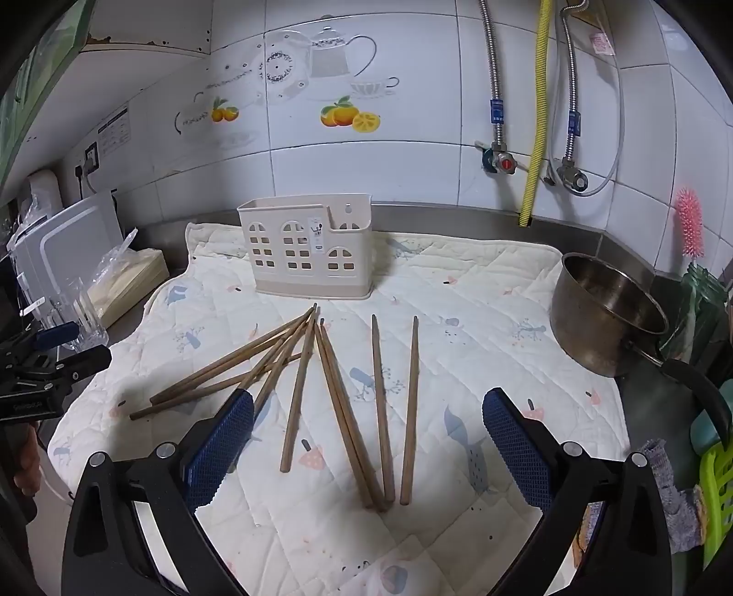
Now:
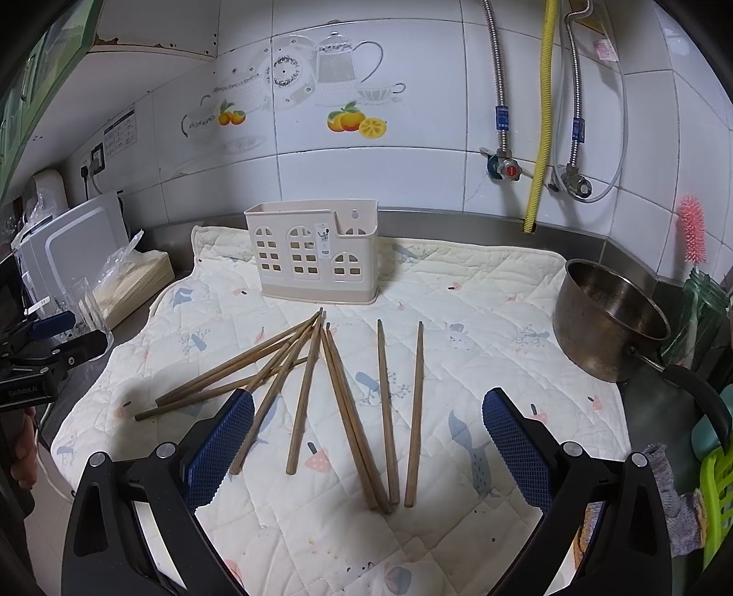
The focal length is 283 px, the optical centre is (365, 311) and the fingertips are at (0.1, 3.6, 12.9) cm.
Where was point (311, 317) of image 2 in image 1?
[305, 313]
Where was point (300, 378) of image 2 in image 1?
[294, 375]
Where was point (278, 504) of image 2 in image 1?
[272, 502]
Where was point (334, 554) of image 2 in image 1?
[329, 552]
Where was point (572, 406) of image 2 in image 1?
[570, 400]
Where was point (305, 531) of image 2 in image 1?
[300, 530]
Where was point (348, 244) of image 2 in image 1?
[342, 239]
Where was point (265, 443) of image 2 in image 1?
[259, 440]
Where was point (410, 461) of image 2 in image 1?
[405, 457]
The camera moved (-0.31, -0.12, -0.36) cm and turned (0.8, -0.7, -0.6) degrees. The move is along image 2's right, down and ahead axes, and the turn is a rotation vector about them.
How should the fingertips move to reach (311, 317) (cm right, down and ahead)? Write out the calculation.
Same point in image 1: (305, 313)
Lens distortion: small
Corrected for the turn = (305, 313) rotated by (-0.8, 0.7, 0.6) degrees = (309, 316)
Parallax in x = 309 − 311 = -2 px, too small to triangulate
Depth by eye ≈ 37.2 cm
Right of the camera ≈ -7.3 cm
Down from the camera ≈ 0.8 cm
From the fingertips = (right, down, depth) − fingertips = (-7.3, 0.8, 37.2) − (0.1, 3.6, 12.9) = (-7.4, -2.8, 24.3) cm
Between the fingers? no
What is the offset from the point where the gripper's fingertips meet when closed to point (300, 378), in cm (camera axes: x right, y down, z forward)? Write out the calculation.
Same point in image 1: (294, 375)
Lens distortion: small
Corrected for the turn = (294, 375) rotated by (-0.8, 0.7, 0.6) degrees = (297, 378)
Parallax in x = 297 − 300 = -3 px, too small to triangulate
Depth by eye ≈ 29.8 cm
Right of the camera ≈ -7.1 cm
Down from the camera ≈ 7.4 cm
From the fingertips = (right, down, depth) − fingertips = (-7.1, 7.4, 29.8) − (0.1, 3.6, 12.9) = (-7.2, 3.8, 16.9) cm
Between the fingers? no
